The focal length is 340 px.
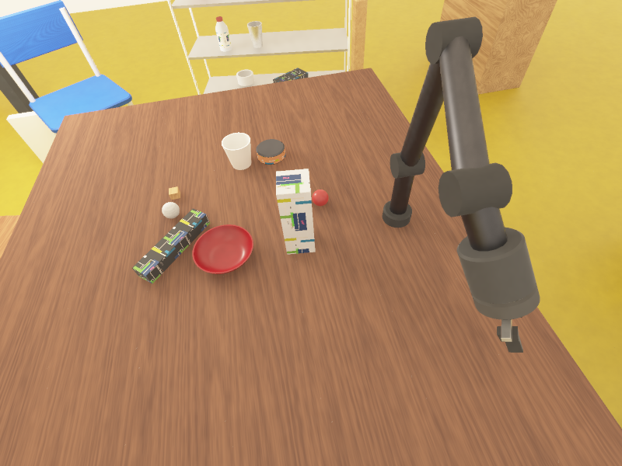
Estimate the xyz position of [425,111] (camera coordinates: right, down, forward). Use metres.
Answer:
(0.192, -0.203, 0.576)

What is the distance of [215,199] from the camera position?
93.9 cm

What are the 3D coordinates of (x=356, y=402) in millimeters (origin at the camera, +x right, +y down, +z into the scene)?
(79, 297, 601)

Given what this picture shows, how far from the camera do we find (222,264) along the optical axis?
31.40 inches

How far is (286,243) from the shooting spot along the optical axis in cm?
77.7

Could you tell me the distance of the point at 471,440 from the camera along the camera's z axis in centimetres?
55.7

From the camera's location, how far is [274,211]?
900mm

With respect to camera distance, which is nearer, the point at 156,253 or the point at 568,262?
the point at 156,253

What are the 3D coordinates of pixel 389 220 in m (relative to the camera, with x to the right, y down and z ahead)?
(0.190, -0.029, 0.830)

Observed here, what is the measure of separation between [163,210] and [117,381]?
408 mm

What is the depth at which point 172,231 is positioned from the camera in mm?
829

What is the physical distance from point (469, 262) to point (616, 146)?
247.2cm

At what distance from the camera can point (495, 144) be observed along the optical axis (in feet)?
7.189

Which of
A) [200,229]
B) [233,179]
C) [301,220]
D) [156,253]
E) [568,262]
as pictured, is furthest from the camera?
[568,262]

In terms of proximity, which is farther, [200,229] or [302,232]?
[200,229]

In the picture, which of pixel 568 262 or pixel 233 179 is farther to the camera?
pixel 568 262

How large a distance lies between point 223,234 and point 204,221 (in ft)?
0.220

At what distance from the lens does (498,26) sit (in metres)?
2.196

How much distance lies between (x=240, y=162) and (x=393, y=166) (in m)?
0.457

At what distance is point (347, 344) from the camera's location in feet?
2.190

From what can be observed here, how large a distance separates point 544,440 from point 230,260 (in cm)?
67.1

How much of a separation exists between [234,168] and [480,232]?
2.549 ft

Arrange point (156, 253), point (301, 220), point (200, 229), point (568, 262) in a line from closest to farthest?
1. point (301, 220)
2. point (156, 253)
3. point (200, 229)
4. point (568, 262)
